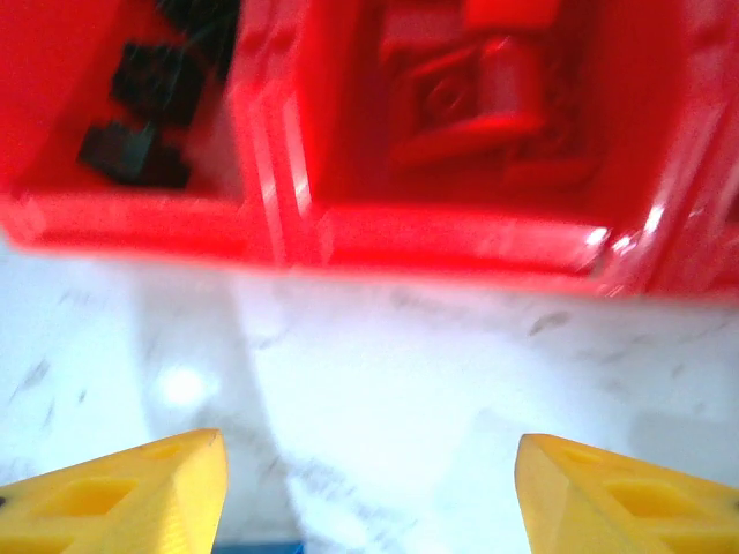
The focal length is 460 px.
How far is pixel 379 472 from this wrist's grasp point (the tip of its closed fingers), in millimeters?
90

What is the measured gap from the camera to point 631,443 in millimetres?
165

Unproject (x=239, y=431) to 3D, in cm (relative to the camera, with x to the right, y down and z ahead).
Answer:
(-5.3, 6.2, 18.5)

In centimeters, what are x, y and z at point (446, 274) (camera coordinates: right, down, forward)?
(2.7, -0.2, 15.7)

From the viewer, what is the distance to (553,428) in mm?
170

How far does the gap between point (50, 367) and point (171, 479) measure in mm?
176

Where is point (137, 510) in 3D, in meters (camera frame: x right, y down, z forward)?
(-0.031, 0.031, 0.061)

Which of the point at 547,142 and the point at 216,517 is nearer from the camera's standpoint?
the point at 216,517

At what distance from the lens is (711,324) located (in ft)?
0.56

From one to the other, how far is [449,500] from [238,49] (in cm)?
16.9

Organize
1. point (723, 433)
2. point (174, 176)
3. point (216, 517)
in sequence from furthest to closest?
point (174, 176)
point (723, 433)
point (216, 517)

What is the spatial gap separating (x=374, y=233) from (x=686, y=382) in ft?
0.42

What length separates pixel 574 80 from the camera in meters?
0.18

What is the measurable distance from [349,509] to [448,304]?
3.49 inches

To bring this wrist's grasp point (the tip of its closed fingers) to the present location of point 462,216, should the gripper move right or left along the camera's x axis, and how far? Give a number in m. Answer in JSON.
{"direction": "right", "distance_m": 0.029}

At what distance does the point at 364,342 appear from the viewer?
0.613 feet

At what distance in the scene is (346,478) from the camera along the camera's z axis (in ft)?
0.58

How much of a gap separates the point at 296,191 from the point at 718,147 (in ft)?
0.39

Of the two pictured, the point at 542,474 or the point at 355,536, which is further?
the point at 355,536

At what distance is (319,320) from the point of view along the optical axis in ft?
0.63

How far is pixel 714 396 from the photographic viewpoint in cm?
16.5

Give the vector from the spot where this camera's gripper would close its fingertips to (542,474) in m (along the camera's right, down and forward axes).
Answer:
(0.030, -0.001, -0.013)

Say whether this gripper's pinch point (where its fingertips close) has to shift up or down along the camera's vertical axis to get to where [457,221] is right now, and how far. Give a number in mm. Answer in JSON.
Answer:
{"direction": "up", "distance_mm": 55}

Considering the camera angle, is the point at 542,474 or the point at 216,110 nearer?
the point at 542,474

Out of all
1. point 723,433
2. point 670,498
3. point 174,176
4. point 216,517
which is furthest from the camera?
point 174,176

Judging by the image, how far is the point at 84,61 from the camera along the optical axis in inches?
8.03

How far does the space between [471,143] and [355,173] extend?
0.05 metres
